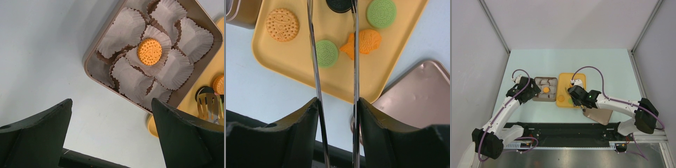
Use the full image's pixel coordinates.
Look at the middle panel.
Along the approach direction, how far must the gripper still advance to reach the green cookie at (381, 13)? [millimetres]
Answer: ~128 mm.
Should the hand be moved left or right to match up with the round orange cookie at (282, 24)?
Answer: Left.
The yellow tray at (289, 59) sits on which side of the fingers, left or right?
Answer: Left.
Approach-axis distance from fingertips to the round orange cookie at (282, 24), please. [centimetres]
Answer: ~11.8 cm.
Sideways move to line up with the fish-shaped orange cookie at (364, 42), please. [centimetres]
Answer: Right: 3.8 cm.
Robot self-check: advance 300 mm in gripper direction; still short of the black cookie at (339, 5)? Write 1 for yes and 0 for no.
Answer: 0
